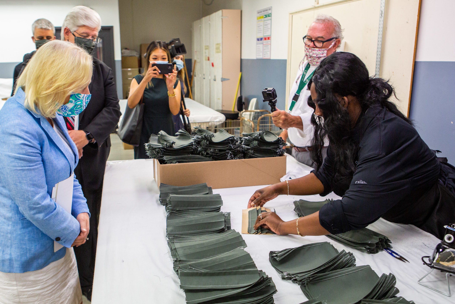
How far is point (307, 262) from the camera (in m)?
1.145
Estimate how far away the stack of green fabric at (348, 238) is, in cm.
127.4
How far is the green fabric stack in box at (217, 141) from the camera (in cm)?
187.3
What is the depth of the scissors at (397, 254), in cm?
122.5
